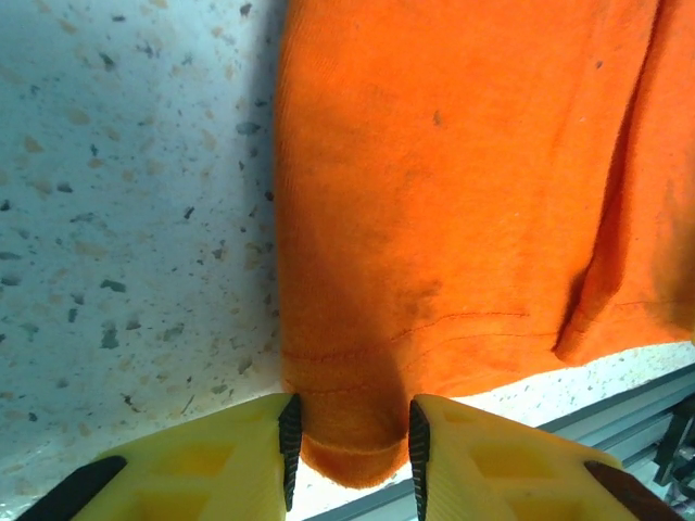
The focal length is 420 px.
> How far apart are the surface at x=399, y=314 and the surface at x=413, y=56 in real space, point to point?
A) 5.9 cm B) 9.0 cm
A) 5.9 cm
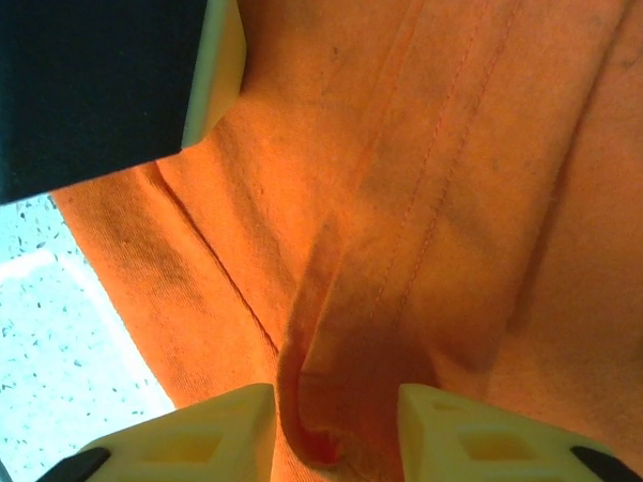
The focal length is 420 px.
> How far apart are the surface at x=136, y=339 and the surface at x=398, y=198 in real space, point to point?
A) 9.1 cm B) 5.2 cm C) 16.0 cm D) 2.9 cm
A) 9.1 cm
